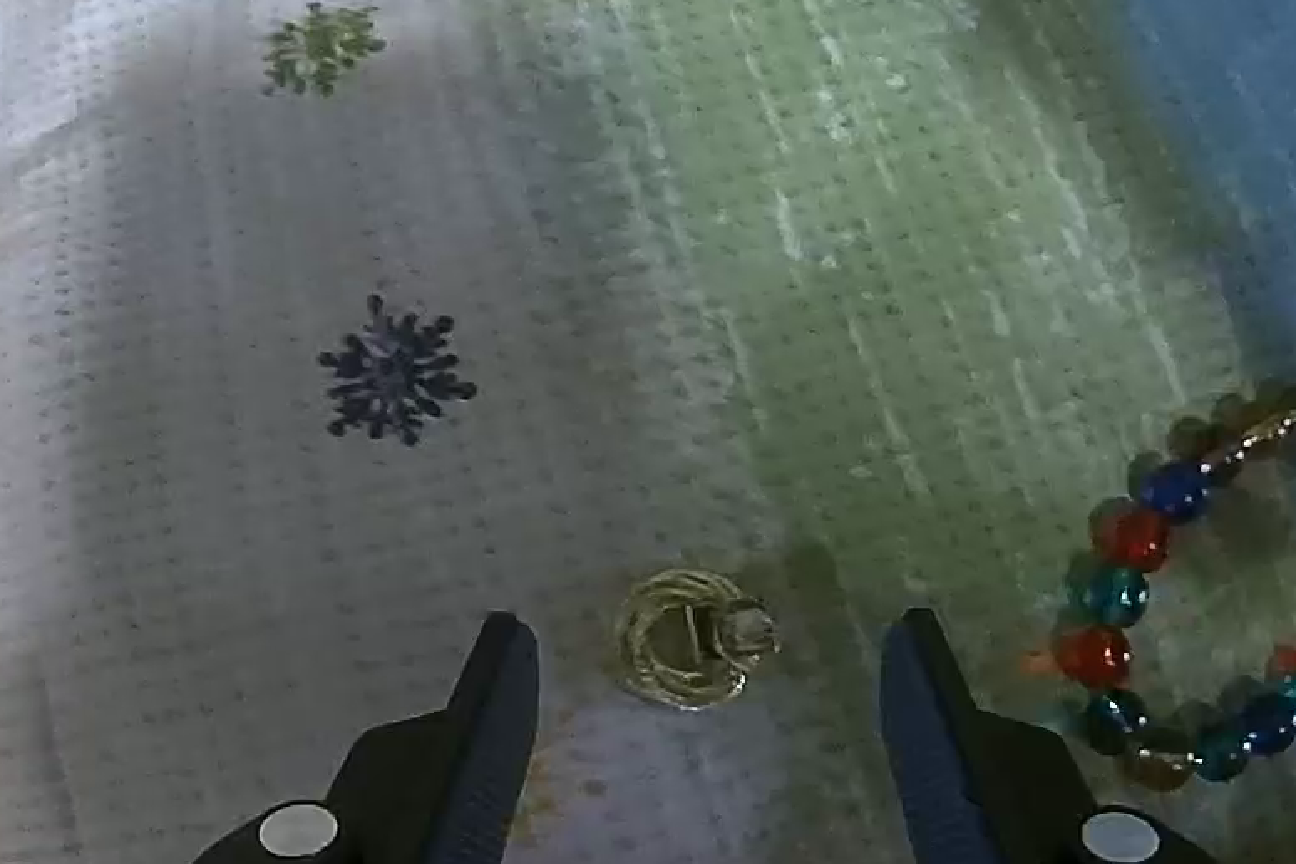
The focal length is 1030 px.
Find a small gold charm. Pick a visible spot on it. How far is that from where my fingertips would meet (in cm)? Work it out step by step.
Where the fingertips would meet: pixel (704, 660), depth ≈ 13.1 cm
Small gold charm: pixel (692, 635), depth ≈ 13.8 cm
Ahead = object depth − fingertip depth = 13.8 − 13.1 = 0.7 cm
Right of the fingertips ≈ -0.2 cm
Down from the fingertips ≈ -0.2 cm
Total distance = √(ahead² + right² + down²) = √(0.7² + (-0.2)² + (-0.2)²) = 0.8 cm
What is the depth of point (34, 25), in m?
0.161
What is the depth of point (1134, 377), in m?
0.149
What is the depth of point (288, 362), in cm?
14.5
